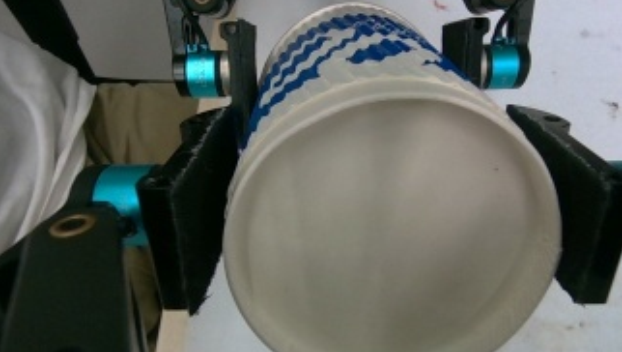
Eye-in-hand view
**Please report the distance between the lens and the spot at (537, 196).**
3.0 inches

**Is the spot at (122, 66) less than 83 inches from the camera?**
Yep

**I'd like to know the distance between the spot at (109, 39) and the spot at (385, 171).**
47.0 inches

